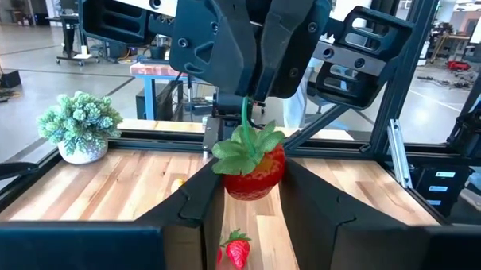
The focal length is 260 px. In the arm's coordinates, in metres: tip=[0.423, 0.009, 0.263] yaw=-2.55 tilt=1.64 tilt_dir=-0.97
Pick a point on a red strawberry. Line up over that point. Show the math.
Red strawberry: at (254, 175)
Spot straight below the gripper: (251, 173)
Error right in the image ≈ -0.001 m
Error up in the image ≈ -0.012 m
Image right, in the arm's axes = (cos(yaw), sin(yaw)) = (cos(-2.55), sin(-2.55)) = (-0.830, -0.558)
Image up, in the arm's axes = (-sin(yaw), cos(yaw)) = (0.558, -0.830)
Move = error right × image right + error up × image up = -0.001 × (-0.830, -0.558) + (-0.012) × (0.558, -0.830) = (-0.006, 0.011) m
Target = tip + move = (0.423, 0.009) + (-0.006, 0.011) = (0.417, 0.020) m
Distance to move = √((-0.006)² + 0.011²) = 0.013 m
Already lined up (within 0.02 m)? 0.013 < 0.02, so yes
